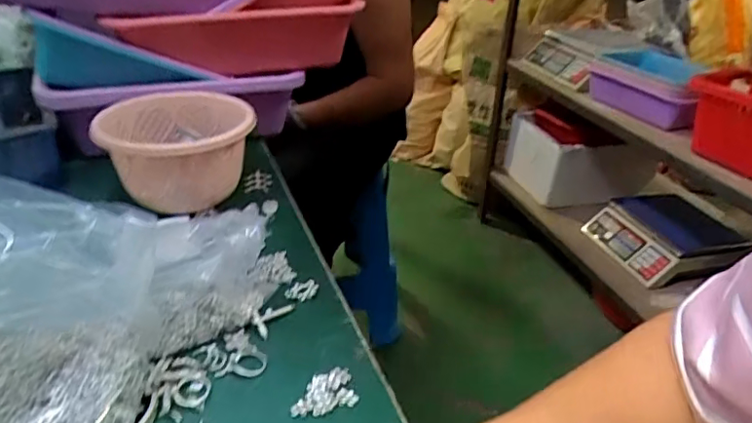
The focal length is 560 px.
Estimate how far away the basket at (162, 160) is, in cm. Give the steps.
Endpoints: (89, 127), (254, 127)
True size ≈ 17.1 cm
Apparent size = 254 − 89 = 165 px
Depth = focal length × true size ÷ apparent size = 560 × 17.1 ÷ 165 = 58.0 cm
